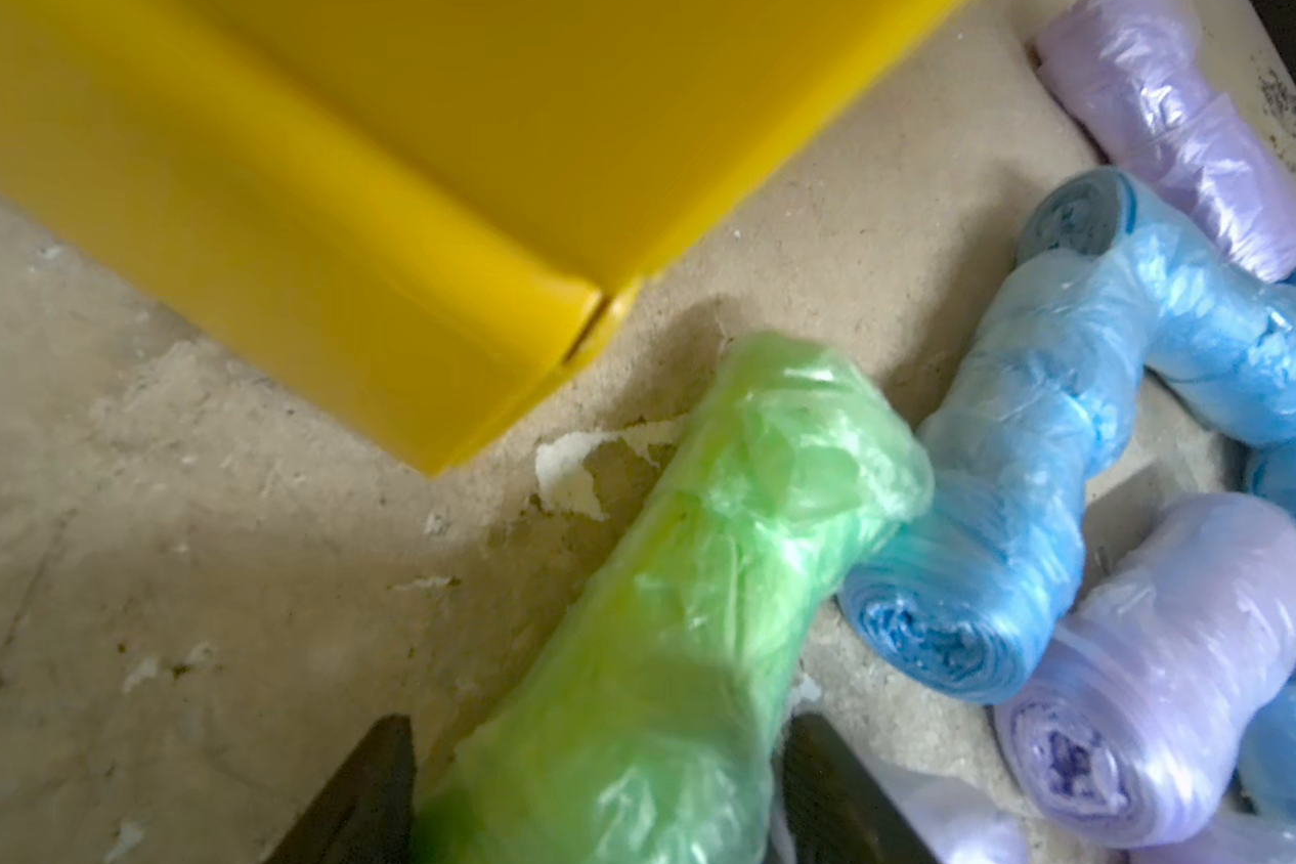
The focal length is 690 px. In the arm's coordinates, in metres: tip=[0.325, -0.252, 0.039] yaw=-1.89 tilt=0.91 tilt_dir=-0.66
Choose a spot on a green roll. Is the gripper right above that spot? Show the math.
Green roll: at (592, 823)
Where the gripper would land: (610, 757)
Offset right in the image ≈ -0.004 m
Offset up in the image ≈ -0.006 m
Image right, in the arm's axes = (cos(yaw), sin(yaw)) = (cos(-1.89), sin(-1.89)) = (-0.314, -0.949)
Image up, in the arm's axes = (-sin(yaw), cos(yaw)) = (0.949, -0.314)
Move = offset right × image right + offset up × image up = -0.004 × (-0.314, -0.949) + (-0.006) × (0.949, -0.314) = (-0.004, 0.006) m
New position = tip + move = (0.325, -0.252) + (-0.004, 0.006) = (0.321, -0.246) m
Length of the move = √((-0.004)² + 0.006²) = 0.007 m
Lined up (within 0.02 m)? 0.007 < 0.02, so yes
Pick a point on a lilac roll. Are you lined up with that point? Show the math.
Lilac roll: at (1185, 640)
Where the gripper would land: (610, 757)
Offset right in the image ≈ 0.132 m
Offset up in the image ≈ 0.015 m
Image right, in the arm's axes = (cos(yaw), sin(yaw)) = (cos(-1.89), sin(-1.89)) = (-0.314, -0.949)
Image up, in the arm's axes = (-sin(yaw), cos(yaw)) = (0.949, -0.314)
Move = offset right × image right + offset up × image up = 0.132 × (-0.314, -0.949) + 0.015 × (0.949, -0.314) = (-0.027, -0.130) m
New position = tip + move = (0.325, -0.252) + (-0.027, -0.130) = (0.298, -0.382) m
Length of the move = √((-0.027)² + (-0.130)²) = 0.133 m
Lined up (within 0.02 m)? 0.133 ≥ 0.02, so no
